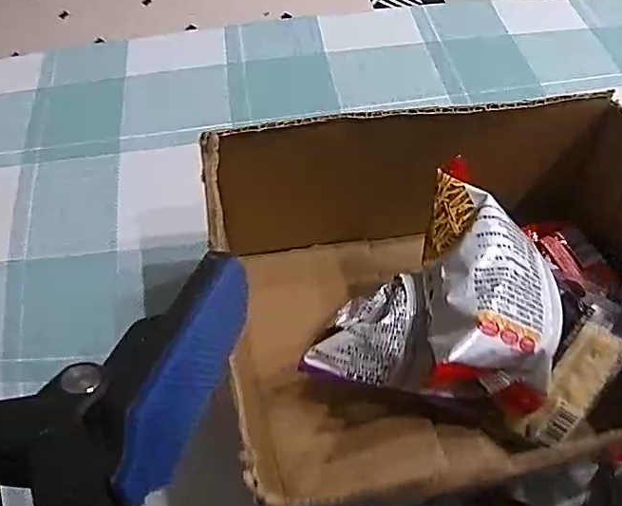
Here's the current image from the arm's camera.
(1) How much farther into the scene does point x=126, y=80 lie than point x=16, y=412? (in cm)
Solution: 32.0
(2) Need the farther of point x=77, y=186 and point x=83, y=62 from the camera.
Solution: point x=83, y=62
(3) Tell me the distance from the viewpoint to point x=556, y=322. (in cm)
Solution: 22.8
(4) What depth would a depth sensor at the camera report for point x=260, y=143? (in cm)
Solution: 24.9
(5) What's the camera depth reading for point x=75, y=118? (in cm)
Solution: 38.5
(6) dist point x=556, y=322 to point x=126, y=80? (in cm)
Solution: 33.1
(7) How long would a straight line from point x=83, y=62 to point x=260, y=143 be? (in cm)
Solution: 24.6
